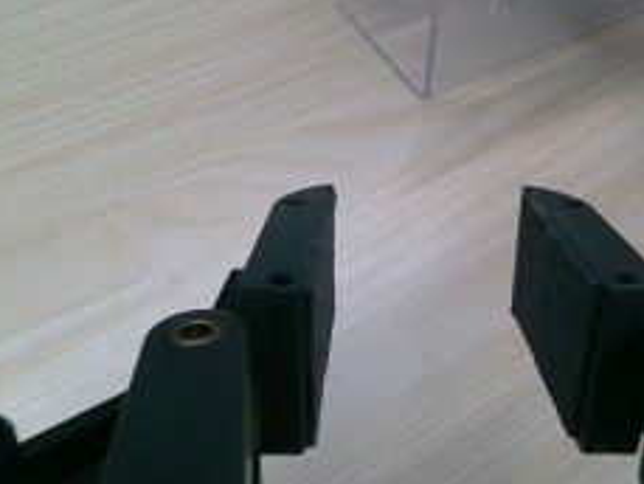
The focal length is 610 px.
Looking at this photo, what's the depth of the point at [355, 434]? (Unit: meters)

0.151 meters from the camera.

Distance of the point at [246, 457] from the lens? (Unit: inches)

Looks like 2.3 inches.

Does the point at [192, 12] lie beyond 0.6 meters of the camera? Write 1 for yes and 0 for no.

0

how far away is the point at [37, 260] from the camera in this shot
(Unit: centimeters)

Its depth is about 18.4 centimeters.

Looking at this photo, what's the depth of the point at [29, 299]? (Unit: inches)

The point at [29, 299] sits about 7.0 inches away.

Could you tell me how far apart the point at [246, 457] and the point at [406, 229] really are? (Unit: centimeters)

Best guess: 13.2 centimeters.

